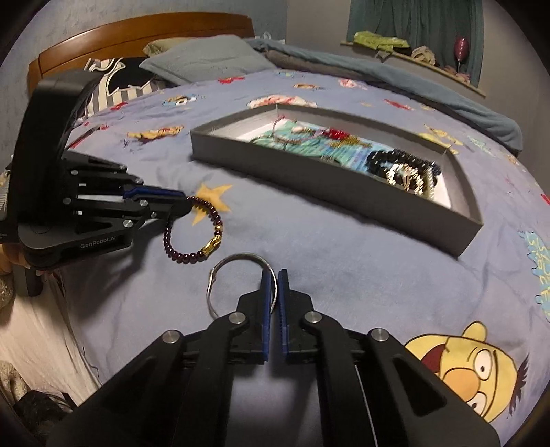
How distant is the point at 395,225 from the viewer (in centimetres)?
14.0

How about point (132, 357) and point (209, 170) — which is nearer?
point (132, 357)

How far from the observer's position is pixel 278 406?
0.249ft

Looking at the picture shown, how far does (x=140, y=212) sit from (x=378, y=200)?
171 mm

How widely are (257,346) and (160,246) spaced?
0.122 m

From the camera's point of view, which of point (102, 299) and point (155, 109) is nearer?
point (102, 299)

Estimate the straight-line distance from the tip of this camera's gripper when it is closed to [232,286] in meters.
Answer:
0.026

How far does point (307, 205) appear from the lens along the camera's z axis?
6.40 inches

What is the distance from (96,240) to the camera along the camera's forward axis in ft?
0.298

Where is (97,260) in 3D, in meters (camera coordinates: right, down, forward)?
(-0.155, 0.030, 0.138)

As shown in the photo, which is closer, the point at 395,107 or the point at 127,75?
the point at 395,107

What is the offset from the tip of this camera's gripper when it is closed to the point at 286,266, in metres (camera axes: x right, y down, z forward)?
(0.008, -0.012, -0.002)

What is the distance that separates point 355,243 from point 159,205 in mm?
150

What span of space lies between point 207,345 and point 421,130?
21.62 inches

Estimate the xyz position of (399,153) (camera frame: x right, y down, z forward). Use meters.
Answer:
(0.163, -0.092, 0.225)

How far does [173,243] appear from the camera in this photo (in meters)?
0.151

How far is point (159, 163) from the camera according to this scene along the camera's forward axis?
22.5 centimetres

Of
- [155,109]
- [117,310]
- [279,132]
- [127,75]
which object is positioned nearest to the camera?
[117,310]

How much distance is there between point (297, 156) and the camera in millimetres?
153

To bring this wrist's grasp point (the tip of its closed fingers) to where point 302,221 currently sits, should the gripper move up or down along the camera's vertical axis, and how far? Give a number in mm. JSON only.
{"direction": "up", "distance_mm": 40}

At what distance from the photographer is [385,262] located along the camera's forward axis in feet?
0.396

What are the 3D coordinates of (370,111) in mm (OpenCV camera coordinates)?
(245, -286, 432)

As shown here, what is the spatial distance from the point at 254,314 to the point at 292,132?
0.882 ft

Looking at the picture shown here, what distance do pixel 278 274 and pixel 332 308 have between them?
36 millimetres

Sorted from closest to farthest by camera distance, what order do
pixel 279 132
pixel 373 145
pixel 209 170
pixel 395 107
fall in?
pixel 209 170, pixel 373 145, pixel 279 132, pixel 395 107

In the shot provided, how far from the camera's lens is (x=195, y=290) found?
0.128 meters

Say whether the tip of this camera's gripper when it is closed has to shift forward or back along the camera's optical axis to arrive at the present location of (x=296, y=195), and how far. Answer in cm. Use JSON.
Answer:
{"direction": "forward", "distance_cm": 4.3}
